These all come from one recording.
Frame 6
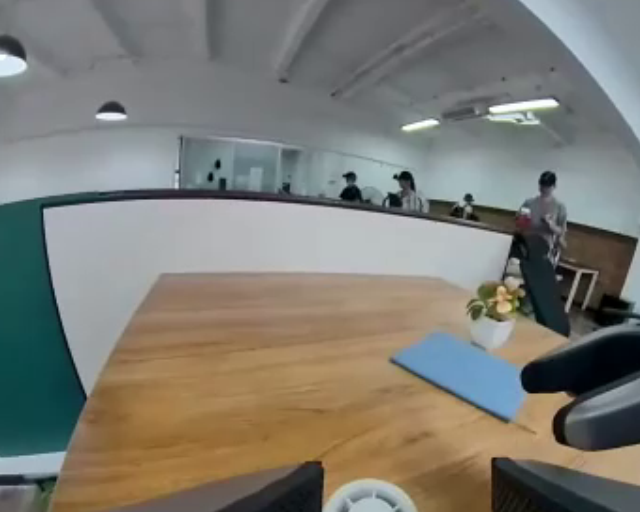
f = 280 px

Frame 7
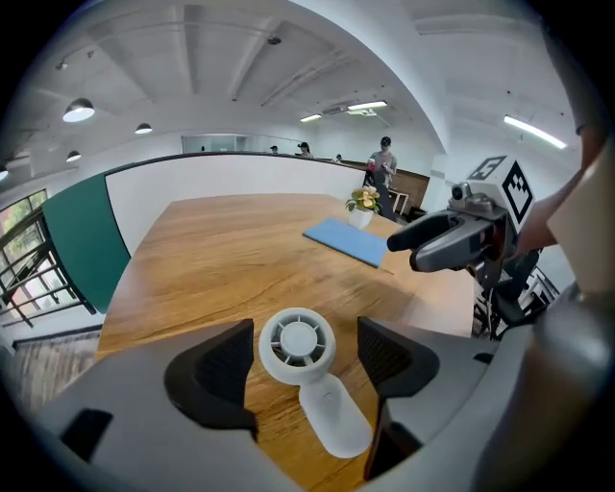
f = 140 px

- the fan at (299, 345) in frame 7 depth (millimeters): 115
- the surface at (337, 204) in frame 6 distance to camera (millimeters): 966
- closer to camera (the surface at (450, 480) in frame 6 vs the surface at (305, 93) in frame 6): surface at (450, 480) in frame 6
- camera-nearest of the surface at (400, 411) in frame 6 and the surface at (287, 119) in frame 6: surface at (400, 411) in frame 6
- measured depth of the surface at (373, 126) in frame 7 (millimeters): 3689
